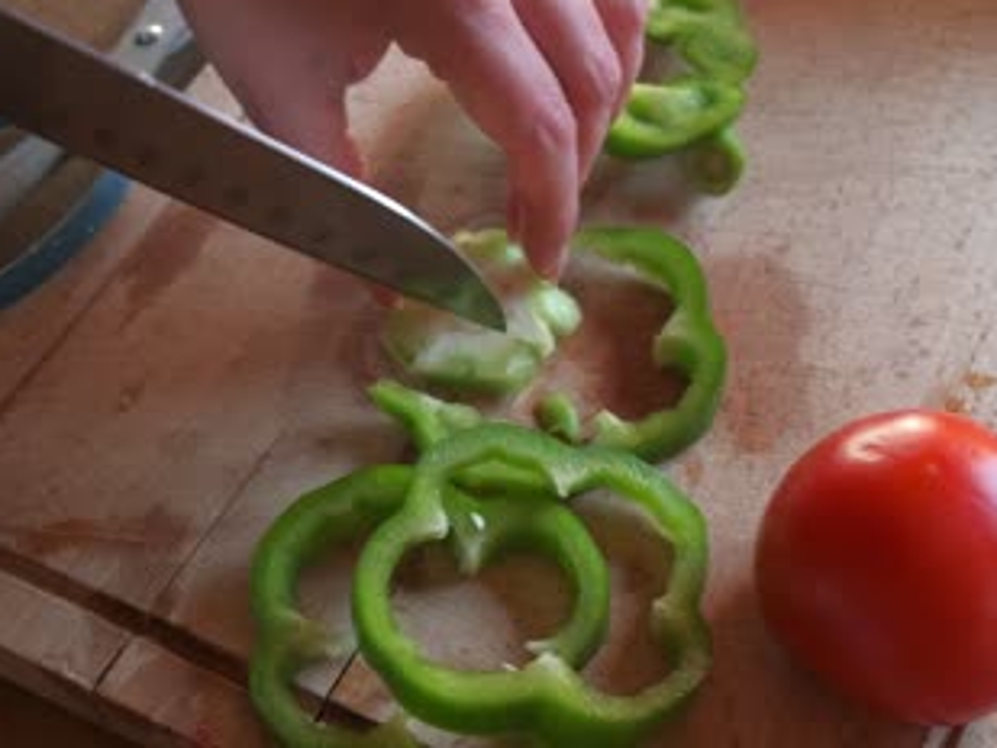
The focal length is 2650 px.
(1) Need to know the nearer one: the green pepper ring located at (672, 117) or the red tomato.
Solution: red tomato
